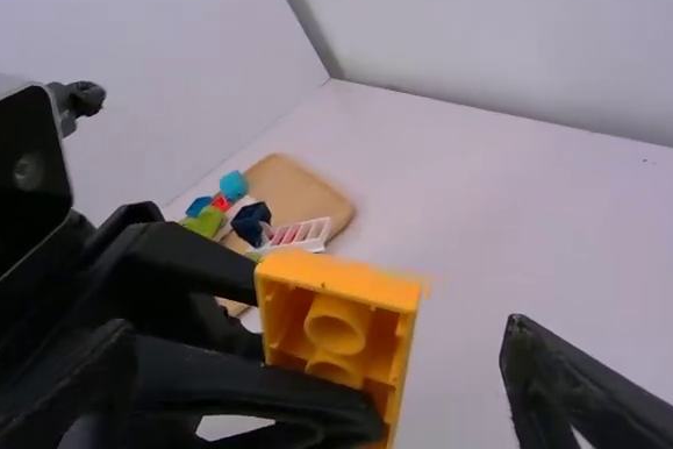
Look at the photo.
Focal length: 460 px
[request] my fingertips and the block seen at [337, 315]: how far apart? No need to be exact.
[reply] I'd put it at 1cm.
